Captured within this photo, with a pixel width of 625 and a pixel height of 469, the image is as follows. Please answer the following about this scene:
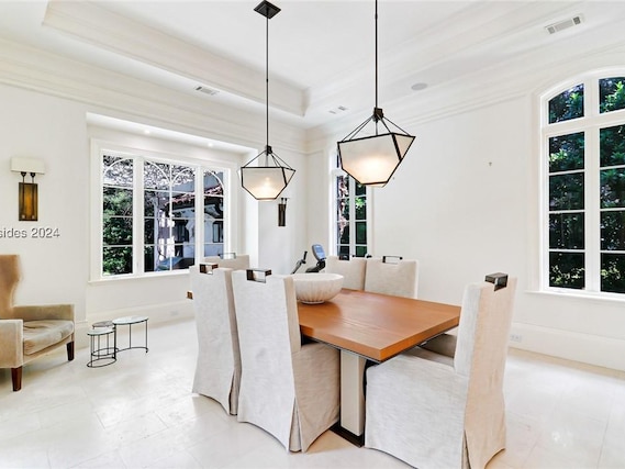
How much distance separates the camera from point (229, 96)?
15.7ft

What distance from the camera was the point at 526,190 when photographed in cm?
369

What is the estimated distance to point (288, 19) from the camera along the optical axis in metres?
3.52

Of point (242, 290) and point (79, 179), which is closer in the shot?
point (242, 290)

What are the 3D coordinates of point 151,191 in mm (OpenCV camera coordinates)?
(-2434, -648, 5188)

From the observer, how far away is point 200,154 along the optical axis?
5650 mm

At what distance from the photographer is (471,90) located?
13.5 feet

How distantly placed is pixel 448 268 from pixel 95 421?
3940 mm

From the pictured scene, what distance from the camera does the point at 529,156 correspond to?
3676 mm

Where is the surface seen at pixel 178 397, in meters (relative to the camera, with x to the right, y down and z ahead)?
(-1.07, 1.30, 2.73)

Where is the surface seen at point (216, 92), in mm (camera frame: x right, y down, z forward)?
(-1310, -1953, 4691)

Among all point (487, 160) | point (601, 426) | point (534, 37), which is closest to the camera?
point (601, 426)

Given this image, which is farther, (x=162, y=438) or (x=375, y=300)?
(x=375, y=300)

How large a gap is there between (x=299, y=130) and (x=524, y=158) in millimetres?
3806

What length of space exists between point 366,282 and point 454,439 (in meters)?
1.91

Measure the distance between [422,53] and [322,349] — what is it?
11.6 ft

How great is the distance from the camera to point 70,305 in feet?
11.9

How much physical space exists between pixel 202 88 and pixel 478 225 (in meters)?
4.00

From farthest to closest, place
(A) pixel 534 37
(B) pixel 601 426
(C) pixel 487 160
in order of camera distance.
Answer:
(C) pixel 487 160, (A) pixel 534 37, (B) pixel 601 426

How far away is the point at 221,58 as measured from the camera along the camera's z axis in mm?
4385

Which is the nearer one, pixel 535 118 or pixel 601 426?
pixel 601 426

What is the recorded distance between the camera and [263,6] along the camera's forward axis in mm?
3214

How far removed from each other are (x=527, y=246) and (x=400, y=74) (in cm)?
253
